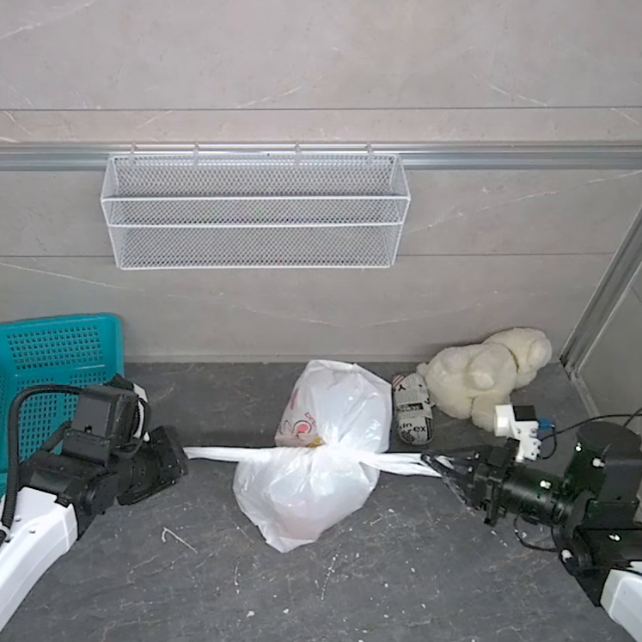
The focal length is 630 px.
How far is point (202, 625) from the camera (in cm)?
90.4
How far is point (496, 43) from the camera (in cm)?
83.0
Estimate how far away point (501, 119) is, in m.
0.906
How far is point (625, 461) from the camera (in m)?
0.601
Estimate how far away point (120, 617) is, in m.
0.909
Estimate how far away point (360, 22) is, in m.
0.806
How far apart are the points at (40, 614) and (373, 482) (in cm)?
52.0
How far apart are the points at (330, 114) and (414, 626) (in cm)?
74.3
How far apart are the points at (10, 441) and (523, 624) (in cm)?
74.7
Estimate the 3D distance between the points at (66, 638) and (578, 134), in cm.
104.3
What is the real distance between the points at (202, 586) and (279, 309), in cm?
53.2
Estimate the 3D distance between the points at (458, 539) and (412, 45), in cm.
71.2
